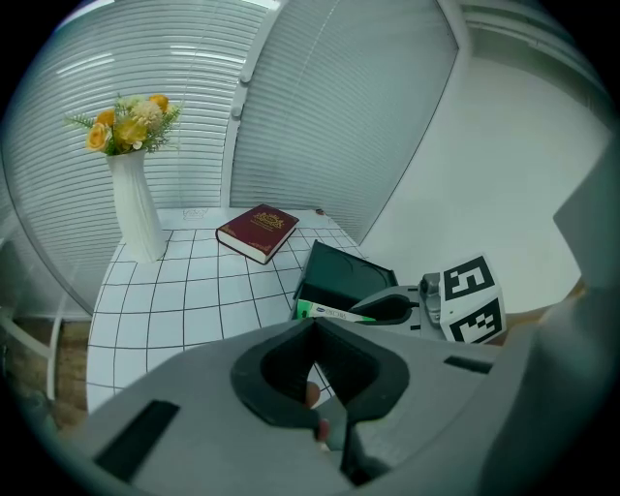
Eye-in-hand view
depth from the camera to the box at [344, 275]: 323 mm
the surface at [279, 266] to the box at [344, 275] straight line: 165 mm
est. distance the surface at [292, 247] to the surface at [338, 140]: 516 mm
